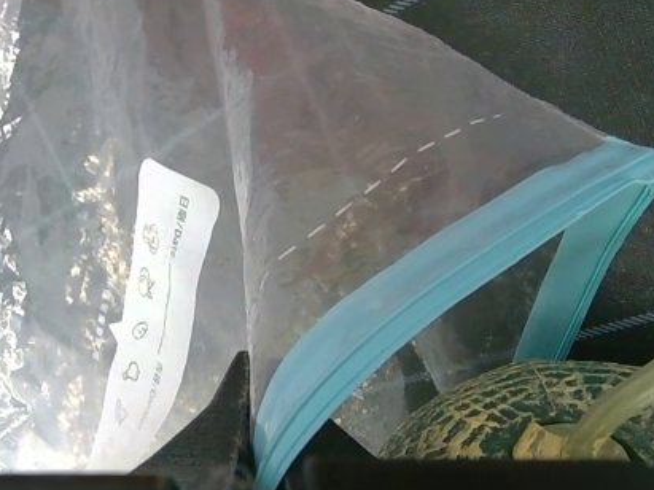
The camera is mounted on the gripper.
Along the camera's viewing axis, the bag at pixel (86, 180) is 9.4 in out.
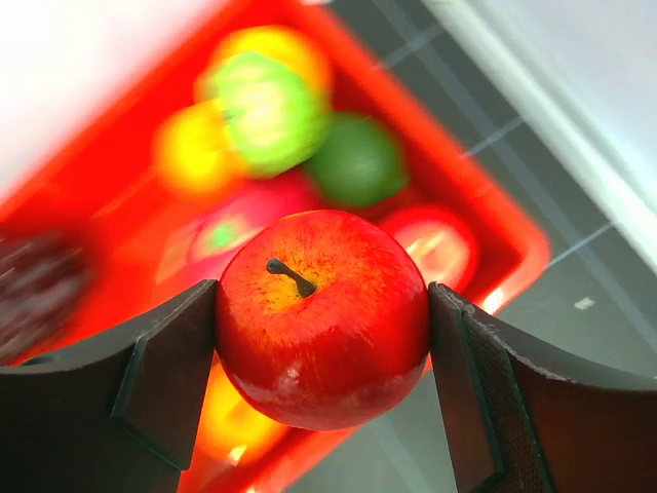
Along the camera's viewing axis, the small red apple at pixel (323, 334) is 4.4 in out.
